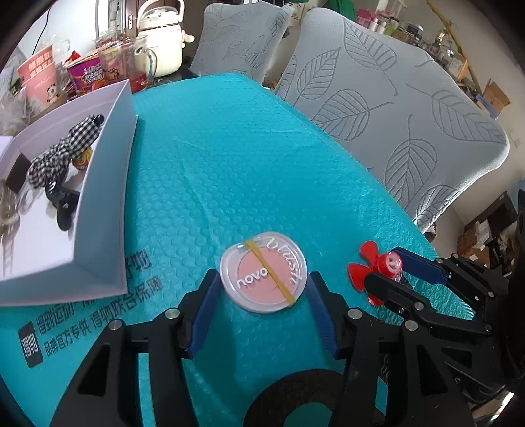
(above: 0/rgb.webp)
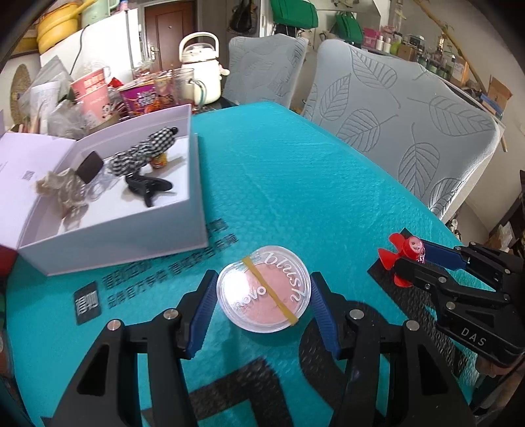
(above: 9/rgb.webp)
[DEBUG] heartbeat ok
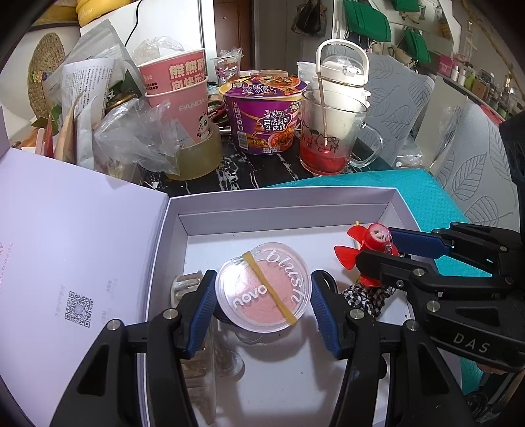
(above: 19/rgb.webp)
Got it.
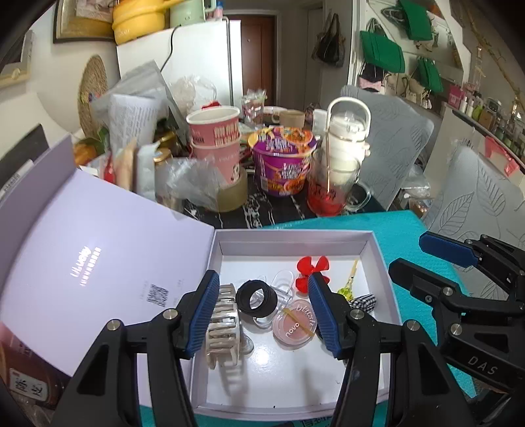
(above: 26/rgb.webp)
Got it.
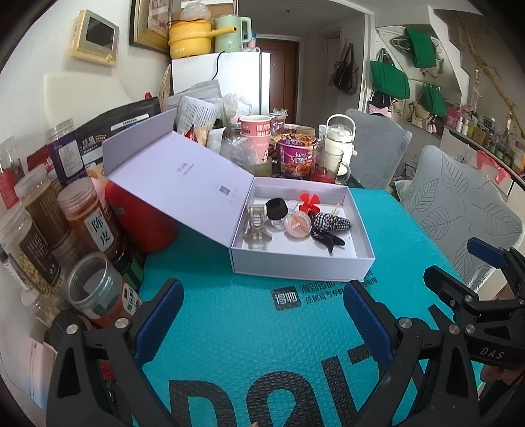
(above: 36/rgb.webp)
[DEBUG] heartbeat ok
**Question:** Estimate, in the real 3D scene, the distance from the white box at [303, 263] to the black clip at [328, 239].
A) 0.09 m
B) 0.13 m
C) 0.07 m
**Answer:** A

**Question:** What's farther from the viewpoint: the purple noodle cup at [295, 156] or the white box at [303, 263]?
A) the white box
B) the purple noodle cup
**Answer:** B

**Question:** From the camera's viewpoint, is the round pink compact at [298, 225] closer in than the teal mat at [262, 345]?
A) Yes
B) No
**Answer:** B

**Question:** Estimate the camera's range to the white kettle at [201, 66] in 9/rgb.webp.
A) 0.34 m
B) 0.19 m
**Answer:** A

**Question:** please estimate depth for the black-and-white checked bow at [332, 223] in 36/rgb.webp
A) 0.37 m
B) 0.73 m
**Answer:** A

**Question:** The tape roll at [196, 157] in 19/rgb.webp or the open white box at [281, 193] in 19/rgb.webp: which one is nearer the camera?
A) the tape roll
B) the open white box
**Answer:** B

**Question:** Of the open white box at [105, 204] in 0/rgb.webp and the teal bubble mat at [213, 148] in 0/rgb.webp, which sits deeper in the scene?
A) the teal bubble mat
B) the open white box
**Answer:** A

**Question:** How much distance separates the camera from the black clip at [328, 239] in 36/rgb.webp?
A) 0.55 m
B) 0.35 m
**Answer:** B

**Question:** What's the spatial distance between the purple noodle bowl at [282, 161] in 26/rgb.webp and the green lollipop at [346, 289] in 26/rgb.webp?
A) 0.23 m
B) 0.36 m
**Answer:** A

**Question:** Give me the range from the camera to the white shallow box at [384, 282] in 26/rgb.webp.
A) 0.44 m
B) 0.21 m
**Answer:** B

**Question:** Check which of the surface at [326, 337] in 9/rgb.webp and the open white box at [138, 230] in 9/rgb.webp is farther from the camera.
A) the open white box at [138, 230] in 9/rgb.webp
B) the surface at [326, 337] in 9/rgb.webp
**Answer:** A

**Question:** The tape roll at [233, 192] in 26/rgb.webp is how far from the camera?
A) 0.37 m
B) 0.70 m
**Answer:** A

